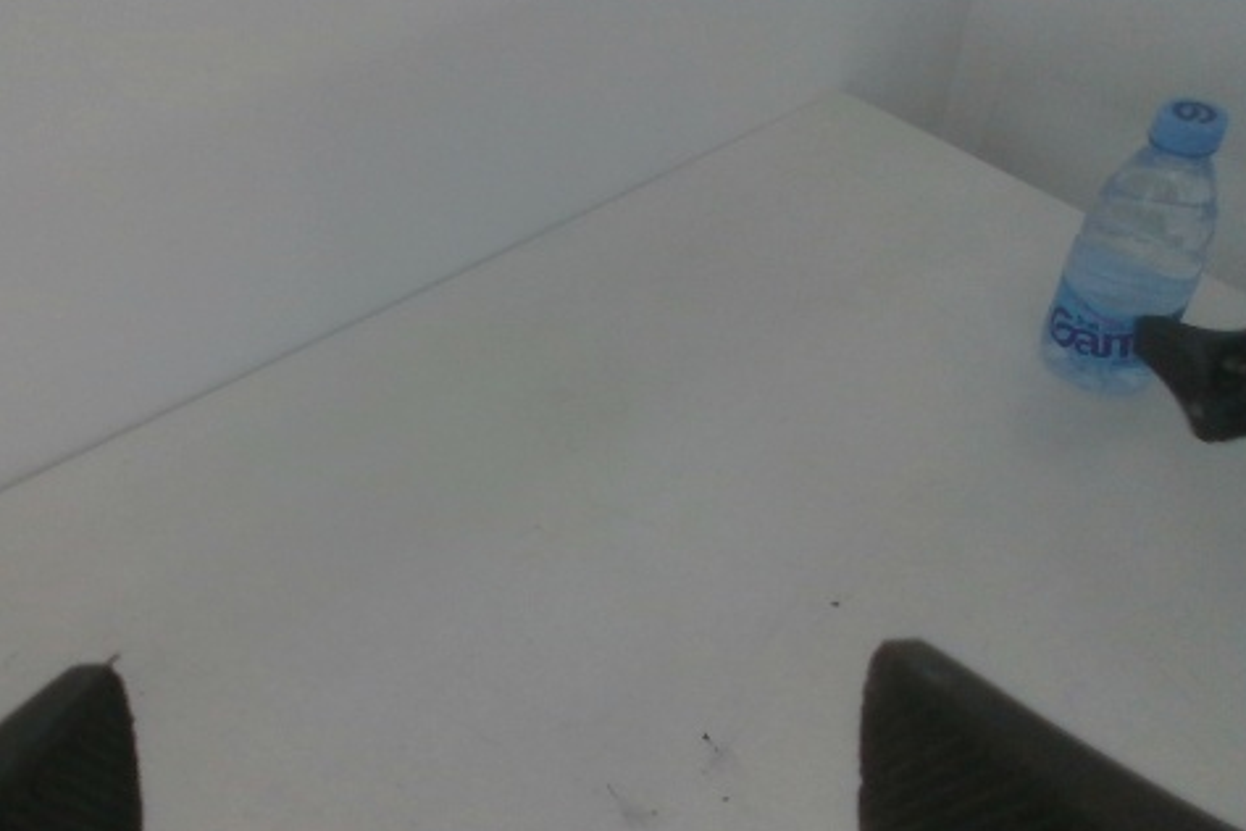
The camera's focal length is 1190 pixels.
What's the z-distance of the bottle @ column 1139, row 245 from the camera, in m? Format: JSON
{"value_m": 0.590}
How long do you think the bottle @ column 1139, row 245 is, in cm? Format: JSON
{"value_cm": 16.0}
